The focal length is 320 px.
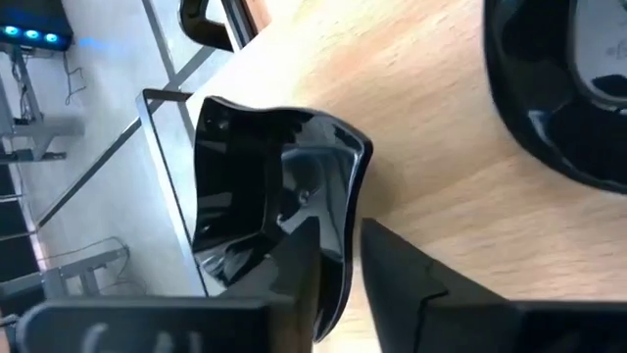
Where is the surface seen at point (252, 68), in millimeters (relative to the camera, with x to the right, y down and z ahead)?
(-36, -62, 178)

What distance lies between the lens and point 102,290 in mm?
2575

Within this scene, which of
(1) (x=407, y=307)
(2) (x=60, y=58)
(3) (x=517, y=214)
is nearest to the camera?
(1) (x=407, y=307)

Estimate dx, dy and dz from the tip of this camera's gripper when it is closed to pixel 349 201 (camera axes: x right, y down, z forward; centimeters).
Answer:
(0.2, -1.1, 0.3)

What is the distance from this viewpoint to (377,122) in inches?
5.41

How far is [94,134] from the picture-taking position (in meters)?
2.549

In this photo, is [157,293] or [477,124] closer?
[477,124]

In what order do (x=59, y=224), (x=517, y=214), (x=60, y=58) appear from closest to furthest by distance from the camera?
1. (x=517, y=214)
2. (x=60, y=58)
3. (x=59, y=224)

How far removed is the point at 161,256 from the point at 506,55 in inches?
96.57

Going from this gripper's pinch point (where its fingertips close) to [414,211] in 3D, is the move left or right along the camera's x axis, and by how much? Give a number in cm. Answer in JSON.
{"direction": "right", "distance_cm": 3.1}

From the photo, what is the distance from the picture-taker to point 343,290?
117 mm

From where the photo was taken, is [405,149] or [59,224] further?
[59,224]

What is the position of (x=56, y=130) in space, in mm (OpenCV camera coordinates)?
(-2316, -431, 2795)

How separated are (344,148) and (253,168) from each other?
5.7 cm

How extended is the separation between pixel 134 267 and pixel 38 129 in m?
1.472

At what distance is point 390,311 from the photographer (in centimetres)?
7.5

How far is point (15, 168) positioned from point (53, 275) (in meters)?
2.500

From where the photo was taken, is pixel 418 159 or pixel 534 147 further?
pixel 418 159

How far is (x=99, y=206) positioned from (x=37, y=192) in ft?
5.054

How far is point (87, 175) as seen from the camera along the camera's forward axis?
274.5cm

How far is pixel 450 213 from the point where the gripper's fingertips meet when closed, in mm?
46

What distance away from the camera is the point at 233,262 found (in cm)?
15.4

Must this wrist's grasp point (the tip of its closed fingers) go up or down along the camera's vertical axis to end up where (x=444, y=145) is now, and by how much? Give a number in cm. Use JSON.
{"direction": "up", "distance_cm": 3.2}

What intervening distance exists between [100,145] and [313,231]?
2.991m

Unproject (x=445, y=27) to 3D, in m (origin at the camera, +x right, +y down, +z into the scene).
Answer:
(0.048, -0.056, 0.117)

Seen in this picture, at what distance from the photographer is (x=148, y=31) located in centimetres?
193.8

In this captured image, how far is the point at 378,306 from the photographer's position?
0.271 feet
